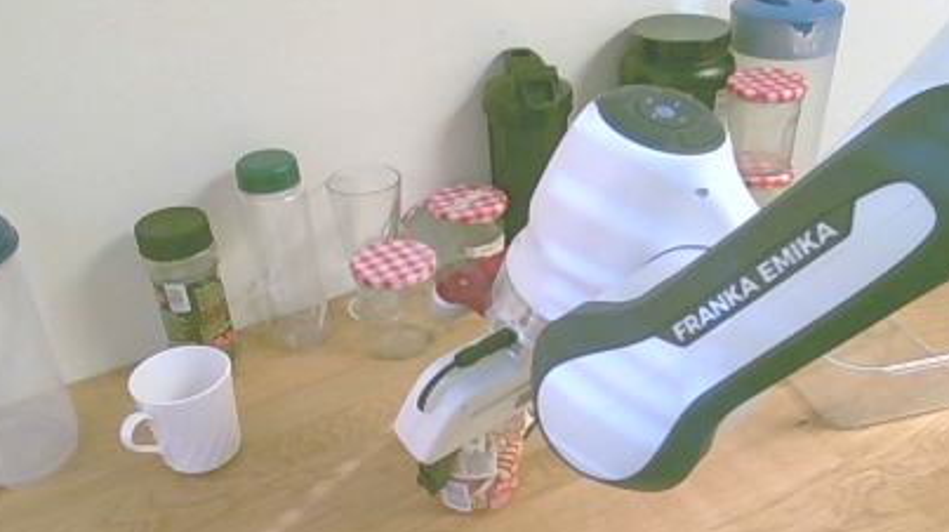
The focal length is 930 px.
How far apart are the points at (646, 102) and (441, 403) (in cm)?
21.1
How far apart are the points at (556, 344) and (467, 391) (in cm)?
12.8
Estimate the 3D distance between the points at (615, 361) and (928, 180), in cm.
14.9
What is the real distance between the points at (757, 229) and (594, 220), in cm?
13.8
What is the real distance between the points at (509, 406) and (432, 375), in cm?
8.3
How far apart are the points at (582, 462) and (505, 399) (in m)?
0.168
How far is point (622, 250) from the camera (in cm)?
50.0
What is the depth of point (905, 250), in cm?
33.4
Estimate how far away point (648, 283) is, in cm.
46.2
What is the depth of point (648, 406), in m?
0.418
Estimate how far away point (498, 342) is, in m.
0.571
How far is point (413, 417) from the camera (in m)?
0.592
